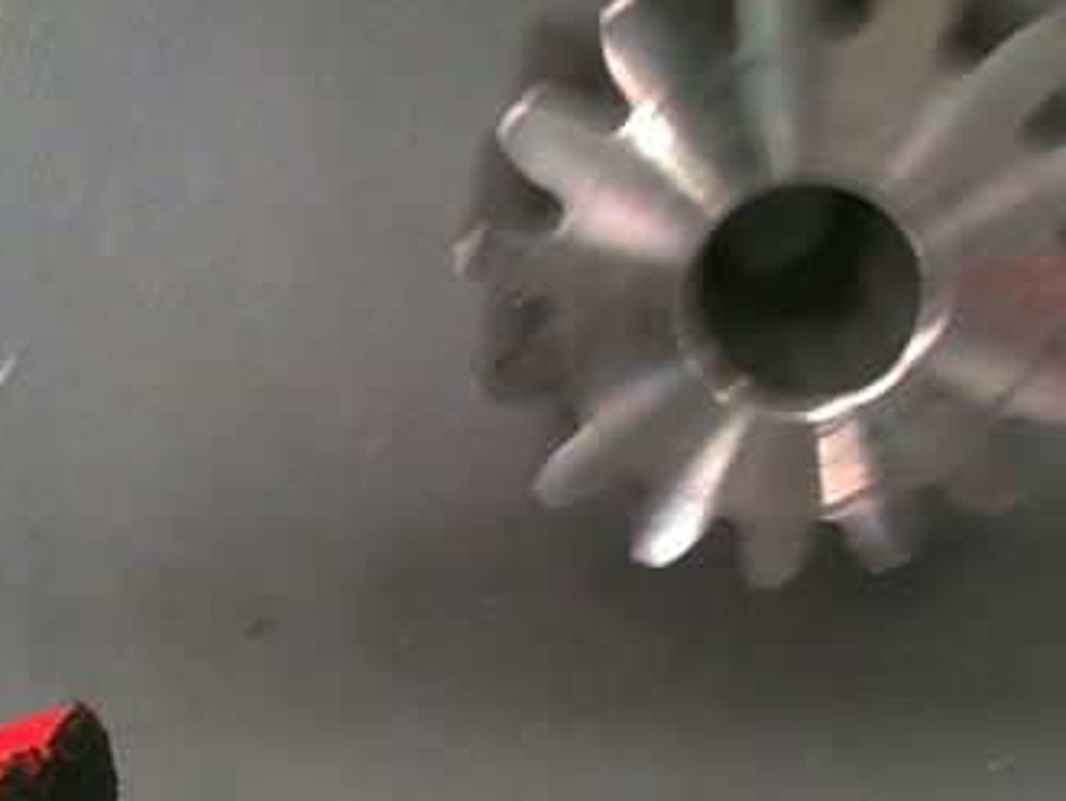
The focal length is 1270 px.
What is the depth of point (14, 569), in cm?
11.2
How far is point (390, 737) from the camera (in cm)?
12.2
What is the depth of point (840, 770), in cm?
12.6
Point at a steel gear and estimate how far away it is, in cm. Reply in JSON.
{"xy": [746, 342], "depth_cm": 8.2}
